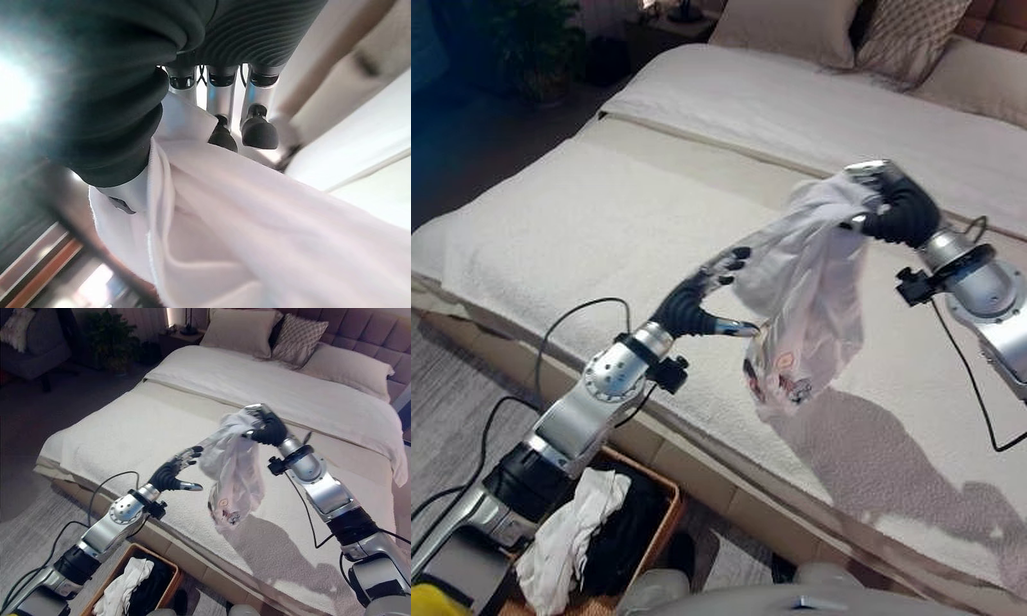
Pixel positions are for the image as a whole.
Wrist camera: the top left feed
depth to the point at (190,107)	11 cm
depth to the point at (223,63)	9 cm
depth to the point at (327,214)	9 cm
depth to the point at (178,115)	11 cm
